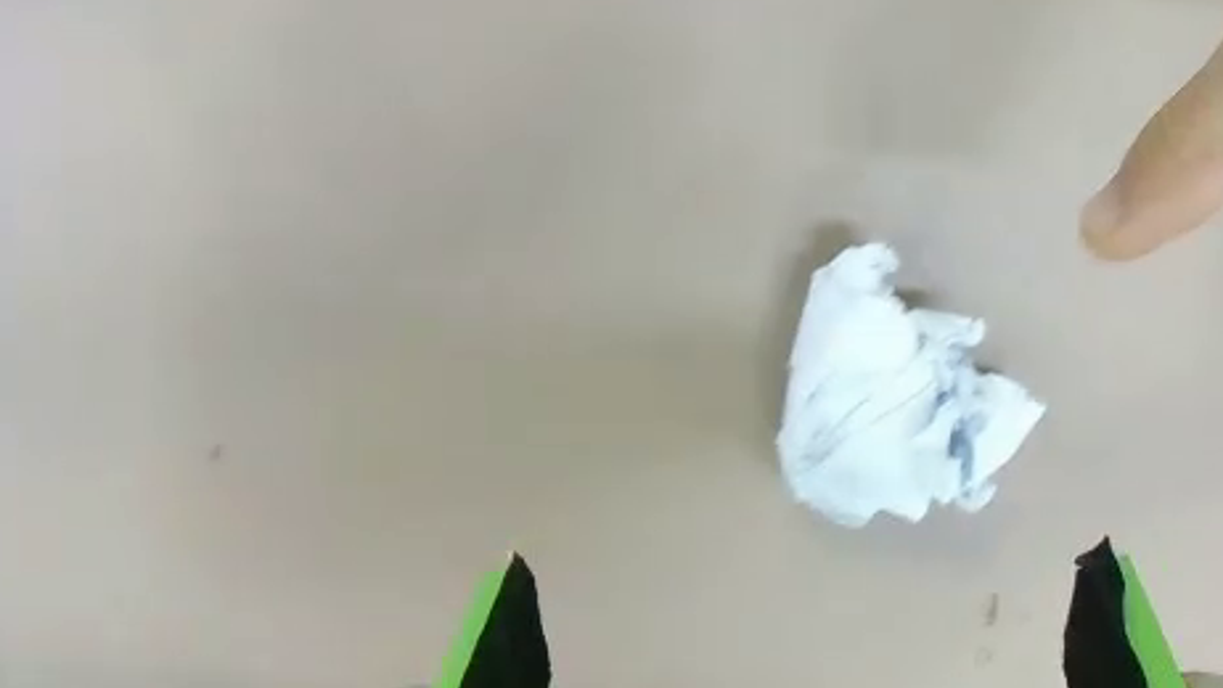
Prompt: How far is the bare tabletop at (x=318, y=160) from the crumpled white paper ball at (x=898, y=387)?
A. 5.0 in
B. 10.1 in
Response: A

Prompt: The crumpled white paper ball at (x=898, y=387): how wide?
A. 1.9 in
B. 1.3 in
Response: A

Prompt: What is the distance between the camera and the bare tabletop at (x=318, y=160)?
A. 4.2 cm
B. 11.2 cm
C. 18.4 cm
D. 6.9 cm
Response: C

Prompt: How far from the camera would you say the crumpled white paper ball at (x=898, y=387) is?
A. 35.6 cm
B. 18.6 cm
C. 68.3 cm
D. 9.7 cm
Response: B

